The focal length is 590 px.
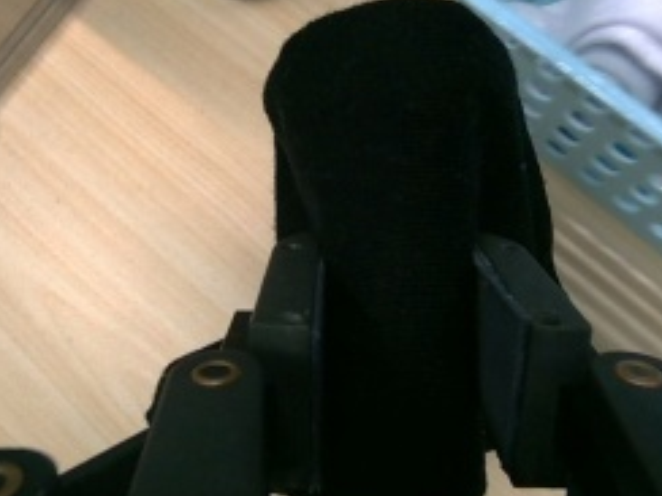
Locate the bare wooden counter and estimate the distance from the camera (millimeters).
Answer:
[123,229], 239 millimeters

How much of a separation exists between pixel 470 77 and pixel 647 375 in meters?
0.052

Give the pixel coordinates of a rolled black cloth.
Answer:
[400, 191]

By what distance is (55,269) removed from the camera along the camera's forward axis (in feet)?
0.789

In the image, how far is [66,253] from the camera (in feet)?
0.790

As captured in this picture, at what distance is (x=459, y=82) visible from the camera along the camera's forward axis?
9.4cm

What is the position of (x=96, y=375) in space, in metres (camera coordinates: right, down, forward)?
(-0.092, 0.050, 0.233)

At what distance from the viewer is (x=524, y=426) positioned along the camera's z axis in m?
0.075

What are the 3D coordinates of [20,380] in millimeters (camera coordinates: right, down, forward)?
(-123, 53, 236)

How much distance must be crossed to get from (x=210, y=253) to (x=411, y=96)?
0.155 metres

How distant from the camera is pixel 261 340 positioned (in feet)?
0.242

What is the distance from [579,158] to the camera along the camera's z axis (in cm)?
19.3

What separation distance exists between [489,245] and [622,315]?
0.143 metres

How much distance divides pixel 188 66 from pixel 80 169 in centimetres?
6.2

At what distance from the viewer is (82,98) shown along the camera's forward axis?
249 millimetres

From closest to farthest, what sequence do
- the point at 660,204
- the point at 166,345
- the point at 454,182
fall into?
the point at 454,182, the point at 660,204, the point at 166,345

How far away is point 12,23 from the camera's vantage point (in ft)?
0.846

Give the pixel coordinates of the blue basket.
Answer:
[638,177]

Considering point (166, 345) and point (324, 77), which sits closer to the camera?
point (324, 77)

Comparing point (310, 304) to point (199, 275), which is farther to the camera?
point (199, 275)
